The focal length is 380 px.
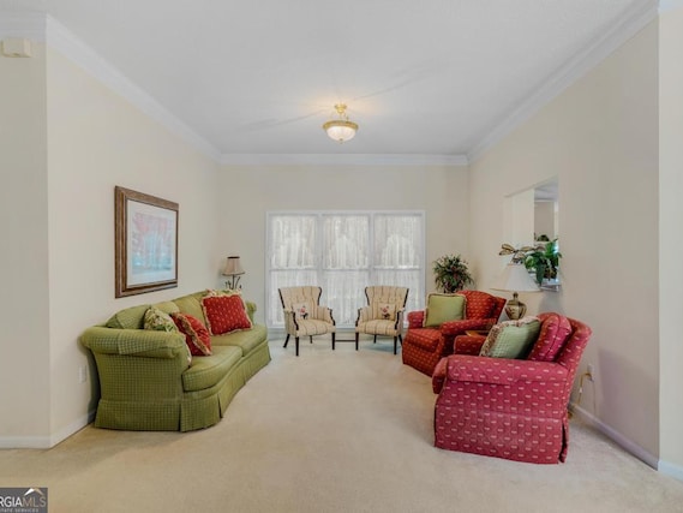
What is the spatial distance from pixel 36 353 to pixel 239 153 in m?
4.20

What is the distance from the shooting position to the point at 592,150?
3048 millimetres

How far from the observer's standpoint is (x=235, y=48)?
3.09 metres

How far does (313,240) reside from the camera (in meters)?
6.41

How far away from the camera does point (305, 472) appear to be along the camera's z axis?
8.21ft

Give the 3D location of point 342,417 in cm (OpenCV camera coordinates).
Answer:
(2, 141, 335)

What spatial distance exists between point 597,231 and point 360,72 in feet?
7.93

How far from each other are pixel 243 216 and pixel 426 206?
3.05 meters

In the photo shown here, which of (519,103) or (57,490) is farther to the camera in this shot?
(519,103)

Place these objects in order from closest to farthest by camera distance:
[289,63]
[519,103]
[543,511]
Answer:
[543,511], [289,63], [519,103]

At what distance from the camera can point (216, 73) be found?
3.54 m

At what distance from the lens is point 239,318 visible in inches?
185

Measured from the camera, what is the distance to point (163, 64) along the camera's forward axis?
3.40 metres

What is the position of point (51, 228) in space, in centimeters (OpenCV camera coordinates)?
(-212, -20, 288)

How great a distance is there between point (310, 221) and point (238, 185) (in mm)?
1322

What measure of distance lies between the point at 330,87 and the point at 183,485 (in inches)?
136

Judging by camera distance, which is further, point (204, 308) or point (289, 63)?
point (204, 308)

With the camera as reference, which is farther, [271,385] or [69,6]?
[271,385]

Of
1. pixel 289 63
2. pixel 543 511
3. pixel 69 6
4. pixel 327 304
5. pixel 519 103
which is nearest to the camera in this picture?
pixel 543 511

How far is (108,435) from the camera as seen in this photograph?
10.0 ft

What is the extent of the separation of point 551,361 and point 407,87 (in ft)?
9.04

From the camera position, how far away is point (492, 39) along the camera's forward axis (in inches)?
114

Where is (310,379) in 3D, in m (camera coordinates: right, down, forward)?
(-0.35, 1.41, 4.41)
